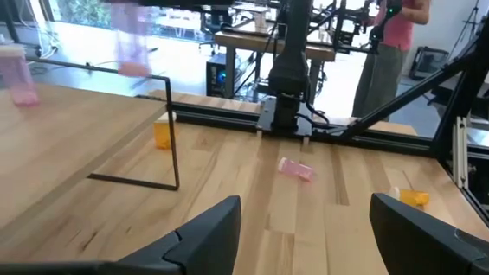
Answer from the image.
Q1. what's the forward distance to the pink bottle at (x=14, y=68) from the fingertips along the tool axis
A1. About 215 millimetres

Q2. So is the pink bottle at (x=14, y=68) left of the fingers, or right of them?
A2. Left

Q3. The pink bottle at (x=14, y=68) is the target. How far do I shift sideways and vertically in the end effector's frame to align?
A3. Left by 295 millimetres and up by 44 millimetres

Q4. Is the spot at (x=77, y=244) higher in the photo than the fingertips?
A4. No

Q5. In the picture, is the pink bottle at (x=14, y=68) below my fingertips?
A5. No

